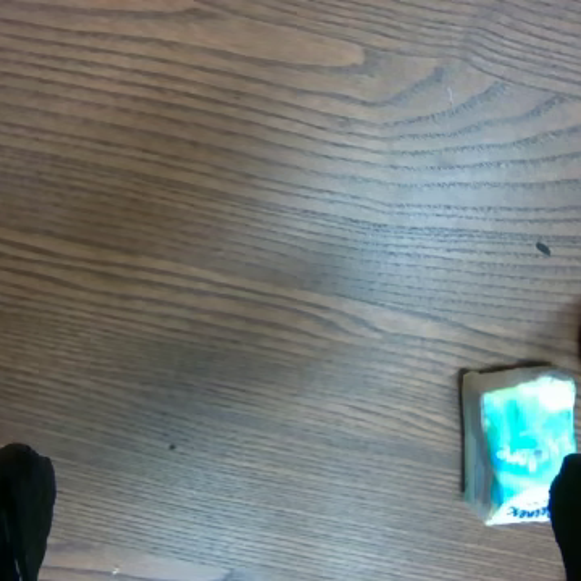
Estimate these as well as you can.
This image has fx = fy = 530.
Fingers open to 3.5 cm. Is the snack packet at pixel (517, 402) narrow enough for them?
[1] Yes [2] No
2
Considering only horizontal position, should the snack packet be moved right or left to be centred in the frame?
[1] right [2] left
2
